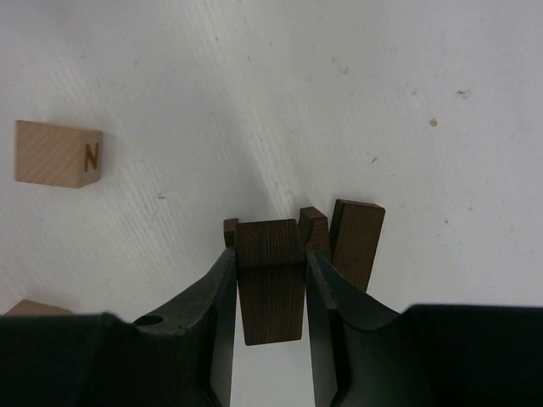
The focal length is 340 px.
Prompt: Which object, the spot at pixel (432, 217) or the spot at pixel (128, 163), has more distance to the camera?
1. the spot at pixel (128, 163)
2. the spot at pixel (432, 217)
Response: 2

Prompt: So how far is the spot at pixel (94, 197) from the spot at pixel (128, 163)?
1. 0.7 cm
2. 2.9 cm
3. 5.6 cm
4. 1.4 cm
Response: 2

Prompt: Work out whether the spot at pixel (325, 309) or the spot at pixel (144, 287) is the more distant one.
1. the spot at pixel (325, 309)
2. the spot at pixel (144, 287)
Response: 2

